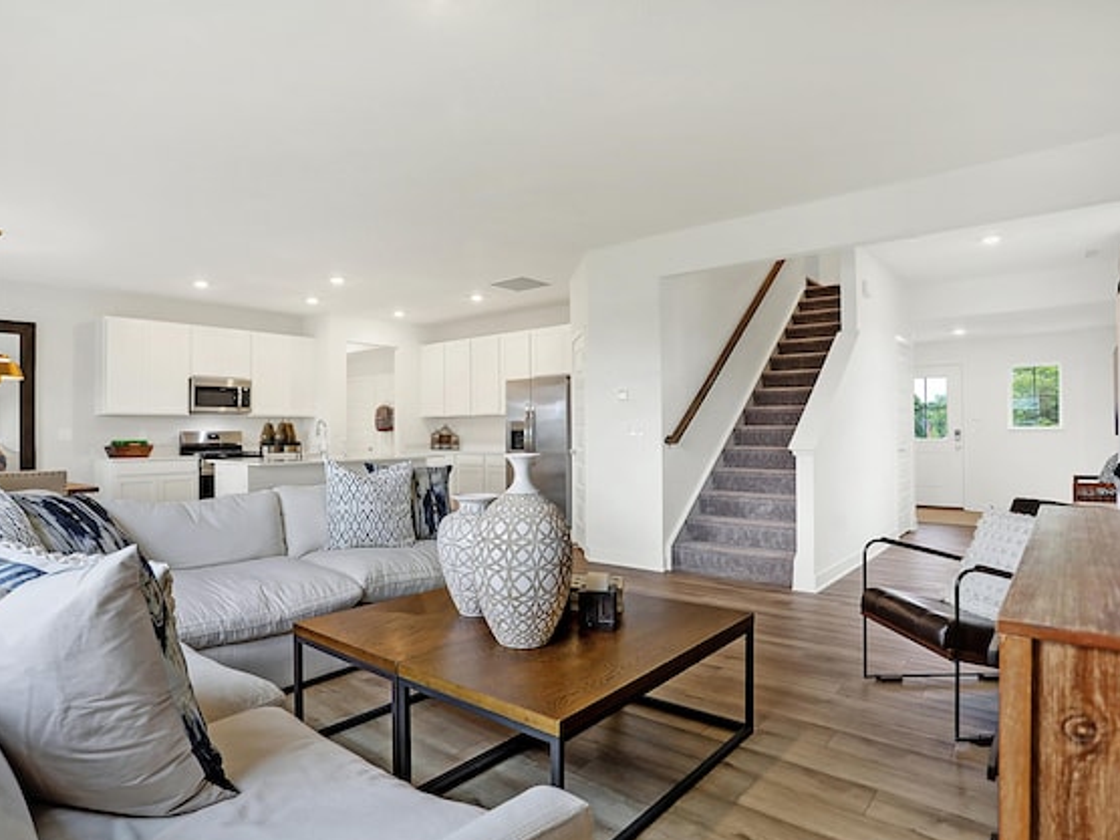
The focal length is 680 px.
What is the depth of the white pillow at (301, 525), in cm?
352.1
